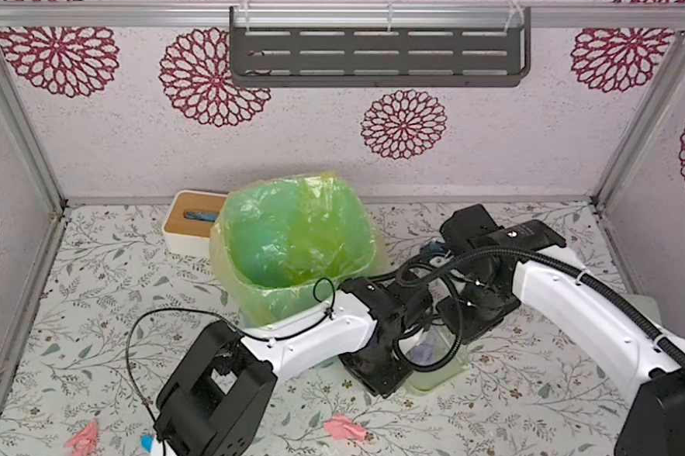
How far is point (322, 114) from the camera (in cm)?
112.1
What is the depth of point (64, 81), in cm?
105.1
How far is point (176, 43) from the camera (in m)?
1.002
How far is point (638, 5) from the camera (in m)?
0.955
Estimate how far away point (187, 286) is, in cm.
110.0
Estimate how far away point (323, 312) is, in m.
0.656
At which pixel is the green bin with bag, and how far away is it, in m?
(283, 247), 0.983 m
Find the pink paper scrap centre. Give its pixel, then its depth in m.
(340, 426), 0.906 m
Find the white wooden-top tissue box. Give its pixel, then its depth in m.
(189, 218), 1.153 m
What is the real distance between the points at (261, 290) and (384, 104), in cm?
52.3
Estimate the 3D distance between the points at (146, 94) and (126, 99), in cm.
4.1
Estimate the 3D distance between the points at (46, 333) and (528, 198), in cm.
101.8
